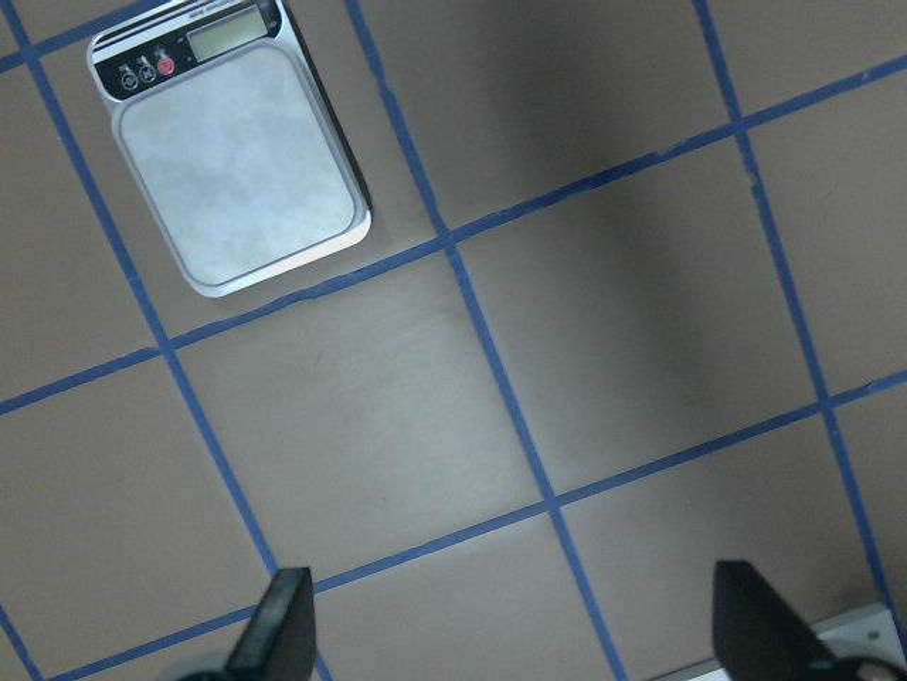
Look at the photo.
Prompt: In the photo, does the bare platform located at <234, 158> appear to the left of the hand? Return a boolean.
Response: True

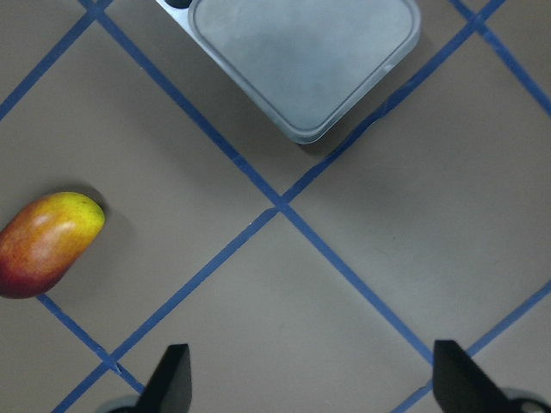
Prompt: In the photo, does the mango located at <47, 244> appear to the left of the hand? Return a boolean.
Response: True

